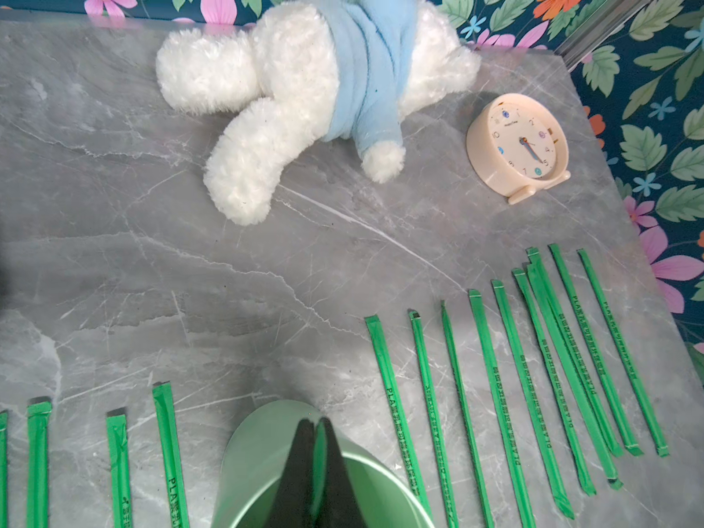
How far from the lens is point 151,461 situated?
21.4 centimetres

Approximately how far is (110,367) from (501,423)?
1.226 ft

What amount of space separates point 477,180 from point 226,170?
0.317 metres

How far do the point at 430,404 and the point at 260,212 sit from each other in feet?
0.787

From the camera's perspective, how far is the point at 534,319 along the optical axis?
371mm

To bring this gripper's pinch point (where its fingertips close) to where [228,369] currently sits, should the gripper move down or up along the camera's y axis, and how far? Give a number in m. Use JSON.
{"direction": "down", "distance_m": 0.036}

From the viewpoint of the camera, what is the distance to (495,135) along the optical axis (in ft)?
1.314

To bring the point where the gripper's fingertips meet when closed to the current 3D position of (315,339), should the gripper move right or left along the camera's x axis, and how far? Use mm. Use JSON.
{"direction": "left", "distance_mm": 26}

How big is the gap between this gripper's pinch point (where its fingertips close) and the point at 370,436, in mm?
209

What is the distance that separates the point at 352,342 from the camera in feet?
0.963

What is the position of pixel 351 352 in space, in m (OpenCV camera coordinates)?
(-0.002, 0.081, 0.291)

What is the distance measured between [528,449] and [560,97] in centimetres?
49.4

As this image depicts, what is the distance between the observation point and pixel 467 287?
1.173 ft

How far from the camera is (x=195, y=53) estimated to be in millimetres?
250

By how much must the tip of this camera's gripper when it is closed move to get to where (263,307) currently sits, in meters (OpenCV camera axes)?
(-0.075, -0.012, 0.178)

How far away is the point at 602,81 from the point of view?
0.559 m

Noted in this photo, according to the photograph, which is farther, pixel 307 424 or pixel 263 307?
pixel 263 307

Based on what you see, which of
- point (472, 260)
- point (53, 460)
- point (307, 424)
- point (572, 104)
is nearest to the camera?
point (307, 424)

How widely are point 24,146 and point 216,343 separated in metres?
0.244

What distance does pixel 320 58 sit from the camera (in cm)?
24.3

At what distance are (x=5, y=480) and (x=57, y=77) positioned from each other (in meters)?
0.331

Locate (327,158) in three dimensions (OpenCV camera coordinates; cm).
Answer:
(-3.0, -11.4, 33.8)

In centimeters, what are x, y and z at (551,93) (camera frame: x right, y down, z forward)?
(31.4, -25.6, 51.3)

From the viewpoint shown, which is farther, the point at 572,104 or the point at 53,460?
the point at 572,104

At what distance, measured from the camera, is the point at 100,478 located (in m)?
0.201

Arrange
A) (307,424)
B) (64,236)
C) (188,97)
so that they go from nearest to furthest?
(307,424), (64,236), (188,97)
